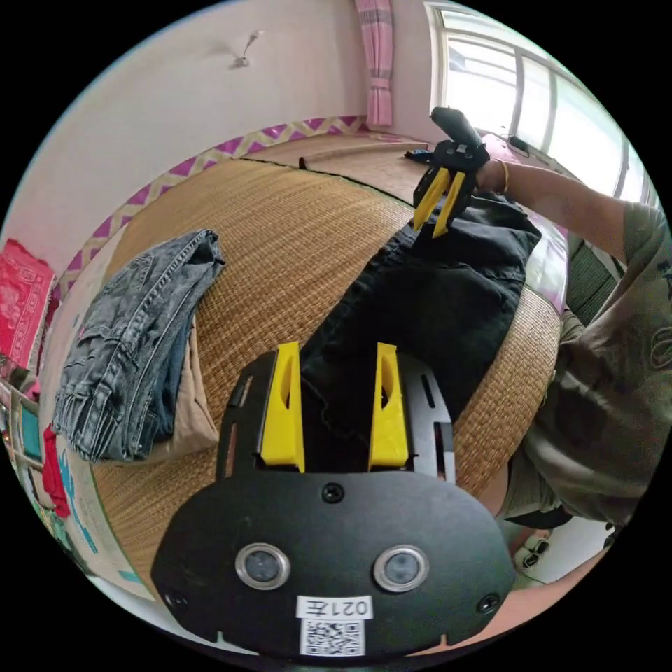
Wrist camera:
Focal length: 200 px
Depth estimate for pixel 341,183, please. 49 cm.
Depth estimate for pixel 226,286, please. 31 cm.
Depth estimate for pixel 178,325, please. 22 cm.
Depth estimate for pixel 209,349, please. 26 cm.
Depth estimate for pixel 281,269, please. 32 cm.
